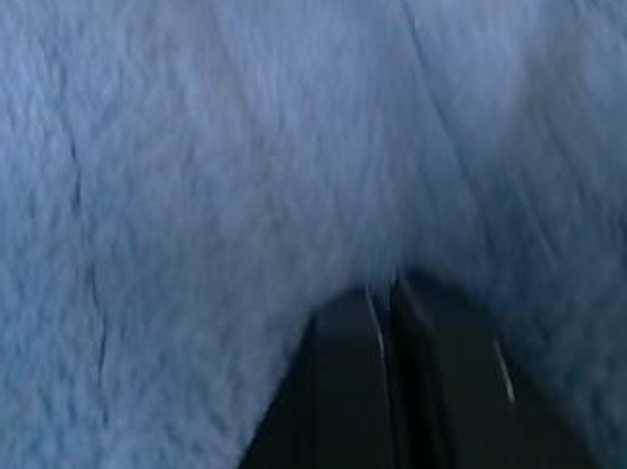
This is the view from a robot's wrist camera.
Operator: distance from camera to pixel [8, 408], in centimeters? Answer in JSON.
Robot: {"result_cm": 7.7}
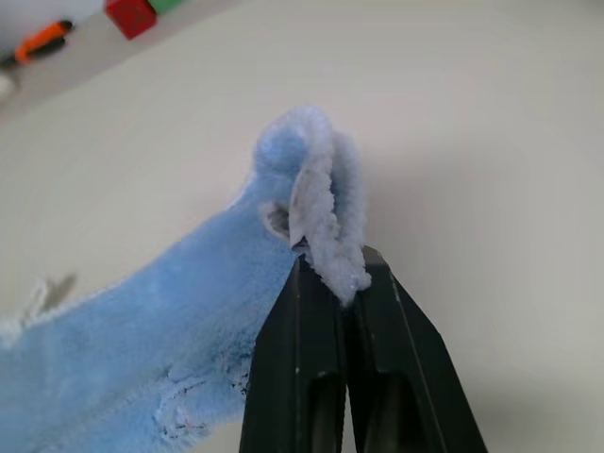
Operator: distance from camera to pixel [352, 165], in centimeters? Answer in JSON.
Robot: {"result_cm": 9.7}
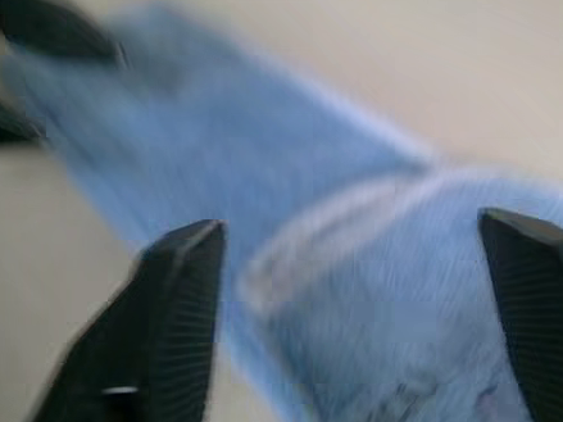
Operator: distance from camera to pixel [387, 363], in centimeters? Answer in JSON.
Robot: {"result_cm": 15.0}
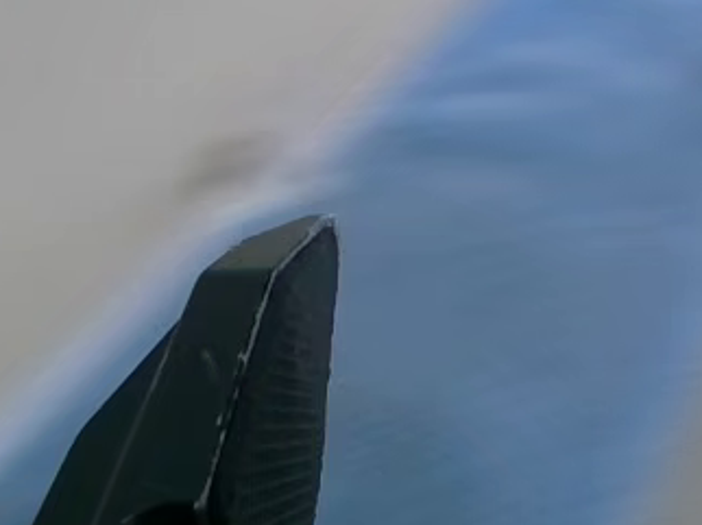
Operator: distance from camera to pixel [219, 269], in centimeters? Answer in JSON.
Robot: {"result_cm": 8.1}
